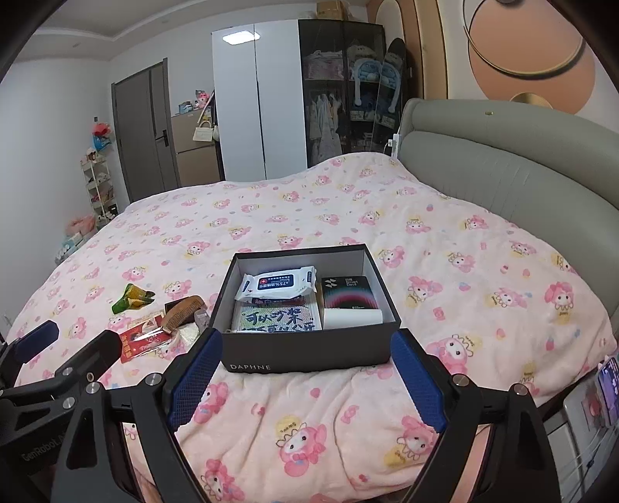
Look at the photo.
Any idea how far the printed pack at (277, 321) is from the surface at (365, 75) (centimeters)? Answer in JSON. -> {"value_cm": 223.7}
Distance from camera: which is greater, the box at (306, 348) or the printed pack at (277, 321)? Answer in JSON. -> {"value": "printed pack"}
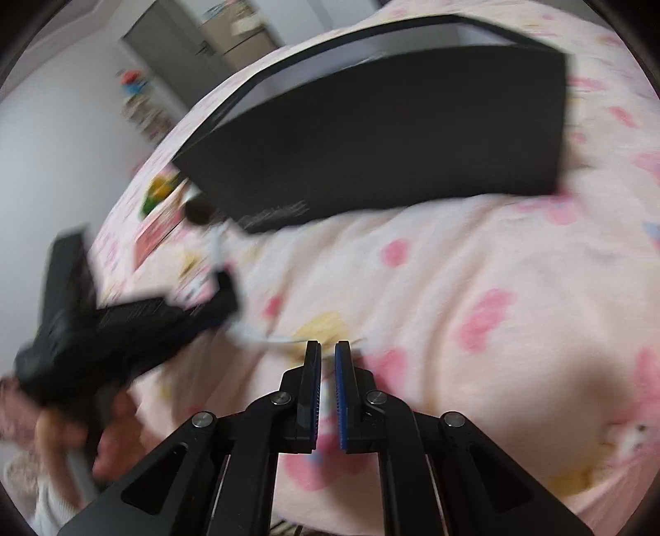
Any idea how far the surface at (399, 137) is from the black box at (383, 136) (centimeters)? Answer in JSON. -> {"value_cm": 1.0}
